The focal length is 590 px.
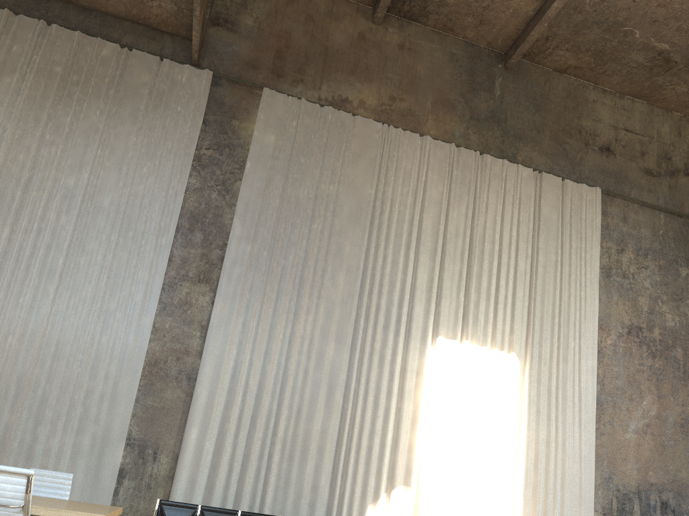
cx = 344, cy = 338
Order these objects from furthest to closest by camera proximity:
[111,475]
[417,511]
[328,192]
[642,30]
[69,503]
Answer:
[642,30] > [328,192] > [417,511] > [111,475] > [69,503]

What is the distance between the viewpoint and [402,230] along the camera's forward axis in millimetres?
11592

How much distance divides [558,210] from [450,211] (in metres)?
2.59

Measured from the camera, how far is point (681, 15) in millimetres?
11996

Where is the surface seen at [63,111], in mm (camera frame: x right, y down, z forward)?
(-4913, -3969, 10341)

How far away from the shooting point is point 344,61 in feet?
40.6

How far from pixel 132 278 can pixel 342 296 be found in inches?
145

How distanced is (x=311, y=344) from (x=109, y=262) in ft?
12.1

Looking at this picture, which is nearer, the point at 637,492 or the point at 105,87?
the point at 105,87

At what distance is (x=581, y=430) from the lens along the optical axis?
11.6 metres

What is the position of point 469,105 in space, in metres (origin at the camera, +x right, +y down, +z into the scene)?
(2.74, -5.12, 12.99)

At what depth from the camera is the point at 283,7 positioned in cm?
1229

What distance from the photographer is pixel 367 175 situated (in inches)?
460

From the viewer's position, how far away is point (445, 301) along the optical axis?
11.5 metres

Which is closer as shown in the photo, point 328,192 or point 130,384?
point 130,384

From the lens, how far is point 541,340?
11868 millimetres

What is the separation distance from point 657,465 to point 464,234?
243 inches

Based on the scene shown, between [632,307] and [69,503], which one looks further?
[632,307]

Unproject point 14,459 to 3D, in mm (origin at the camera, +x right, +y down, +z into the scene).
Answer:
(-4987, 1847, 8935)

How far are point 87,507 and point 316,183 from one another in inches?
307

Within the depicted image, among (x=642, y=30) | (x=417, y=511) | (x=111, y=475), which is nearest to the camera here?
(x=111, y=475)

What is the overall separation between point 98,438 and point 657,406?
1093cm

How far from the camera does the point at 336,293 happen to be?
1090 cm
